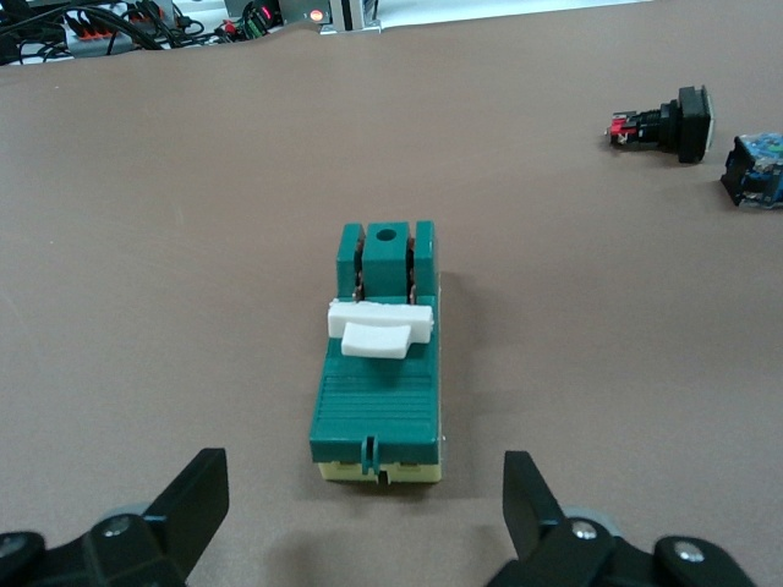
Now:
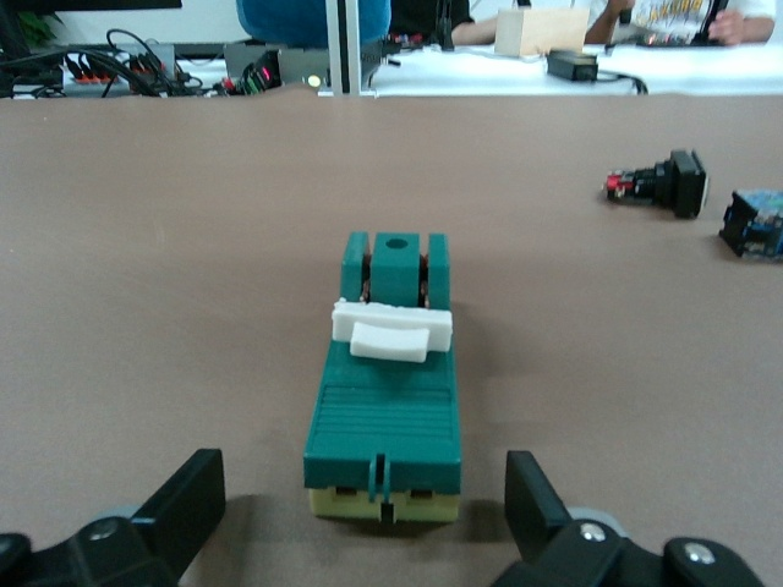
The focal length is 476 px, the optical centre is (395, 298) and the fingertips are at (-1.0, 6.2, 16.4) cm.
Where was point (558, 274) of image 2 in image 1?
[551, 235]
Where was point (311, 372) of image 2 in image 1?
[320, 351]
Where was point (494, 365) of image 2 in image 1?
[482, 335]
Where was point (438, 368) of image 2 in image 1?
[423, 355]
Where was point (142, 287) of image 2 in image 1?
[168, 273]
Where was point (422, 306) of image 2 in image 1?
[408, 298]
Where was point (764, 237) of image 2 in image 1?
[761, 186]
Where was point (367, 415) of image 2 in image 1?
[360, 402]
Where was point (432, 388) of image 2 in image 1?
[416, 375]
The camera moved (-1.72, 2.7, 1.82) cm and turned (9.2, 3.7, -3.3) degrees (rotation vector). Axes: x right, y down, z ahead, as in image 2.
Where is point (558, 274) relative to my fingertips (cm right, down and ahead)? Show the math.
Match in image 1: (551, 235)
Lens distortion: small
Without the rotation = (551, 235) rotated by (-9.2, -3.7, 3.3) degrees = (518, 320)
Shift in y = 320 - 274 = 46 px
Pixels from centre = 320 - 298 = 22 px
Depth = (focal length × move down - pixels from centre × move ahead) / shift = (476 × 2.7 - 22 × 1.82) / 46 = (1285.2 - 40.04) / 46 = 1245.16 / 46 = 27.1 cm
Right of the camera = (x - centre x) × depth / focal length = (558 - 395) × 27.1 / 476 = 9.3 cm
Down from the camera = (y - centre y) × depth / focal length = (274 - 298) × 27.1 / 476 = -1.4 cm
Offset = (right, down, depth) - fingertips = (9.3, -1.4, 27.1) - (-1.0, 6.2, 16.4) = (10.3, -7.6, 10.7) cm
If I closed now, would that point be between the fingertips? no
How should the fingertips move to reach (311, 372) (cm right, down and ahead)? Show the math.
Match in image 1: (320, 351)
Lens distortion: small
Without the rotation = (320, 351) rotated by (-9.2, -3.7, 3.3) degrees = (280, 426)
Shift in y = 426 - 372 = 54 px
Pixels from centre = 426 - 298 = 128 px
Depth = (focal length × move down - pixels from centre × move ahead) / shift = (476 × 2.7 - 128 × 1.82) / 54 = (1285.2 - 232.96) / 54 = 1052.24 / 54 = 19.5 cm
Right of the camera = (x - centre x) × depth / focal length = (311 - 395) × 19.5 / 476 = -3.4 cm
Down from the camera = (y - centre y) × depth / focal length = (372 - 298) × 19.5 / 476 = 3.0 cm
Offset = (right, down, depth) - fingertips = (-3.4, 3.0, 19.5) - (-1.0, 6.2, 16.4) = (-2.4, -3.2, 3.1) cm
If I closed now, would that point be between the fingertips? no
